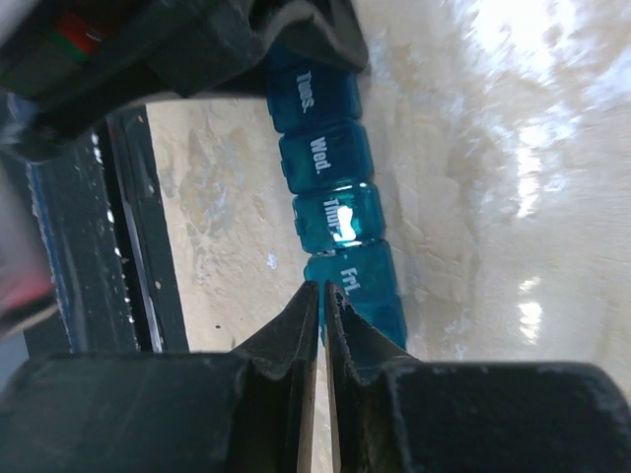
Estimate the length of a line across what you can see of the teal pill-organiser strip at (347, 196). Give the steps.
Actual span ≈ 4.0 cm
Opposite edges: (293, 207), (378, 190)
Apparent span = √((378 − 293)² + (207 − 190)²) = 87 px
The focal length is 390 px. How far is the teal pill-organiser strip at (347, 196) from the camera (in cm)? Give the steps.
Depth = focal length × actual span / apparent span = 390 × 4.0 / 87 = 17.9 cm
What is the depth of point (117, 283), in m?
0.26
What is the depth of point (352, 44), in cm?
15.5
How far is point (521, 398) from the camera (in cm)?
3.3
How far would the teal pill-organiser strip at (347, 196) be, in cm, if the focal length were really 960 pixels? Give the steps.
Depth = focal length × actual span / apparent span = 960 × 4.0 / 87 = 44.1 cm
